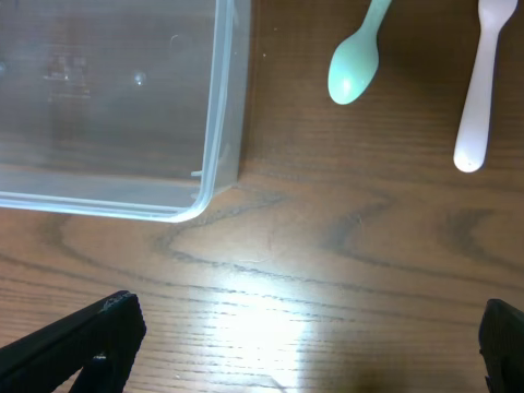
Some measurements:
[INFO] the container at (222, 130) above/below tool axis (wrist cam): 0.002m up
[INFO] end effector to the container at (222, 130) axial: 0.200m
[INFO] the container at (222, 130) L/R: left
